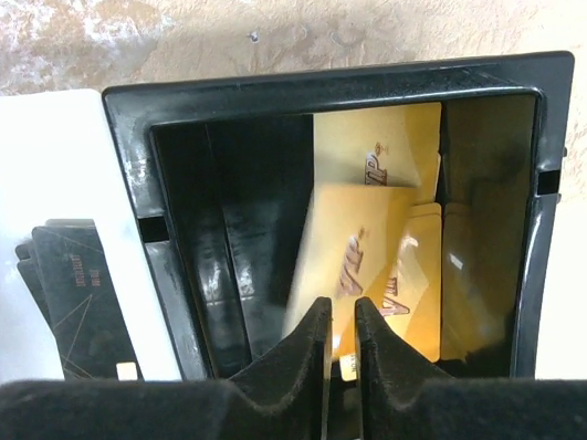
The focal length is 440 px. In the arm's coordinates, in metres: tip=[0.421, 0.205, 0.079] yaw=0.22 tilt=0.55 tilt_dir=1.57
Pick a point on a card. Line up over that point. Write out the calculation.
Card: at (385, 145)
Going straight down, the gripper lands at: (334, 275)
Offset right in the image ≈ 0.024 m
Offset up in the image ≈ 0.049 m
Image right, in the arm's axes = (cos(yaw), sin(yaw)) = (cos(0.22), sin(0.22)) = (0.976, 0.218)
Image up, in the arm's axes = (-sin(yaw), cos(yaw)) = (-0.218, 0.976)
Move = offset right × image right + offset up × image up = 0.024 × (0.976, 0.218) + 0.049 × (-0.218, 0.976) = (0.013, 0.053) m
New position = tip + move = (0.421, 0.205) + (0.013, 0.053) = (0.434, 0.258) m
Distance to move = √(0.013² + 0.053²) = 0.055 m
Lined up to begin with (within 0.02 m)? 0.055 ≥ 0.02, so no
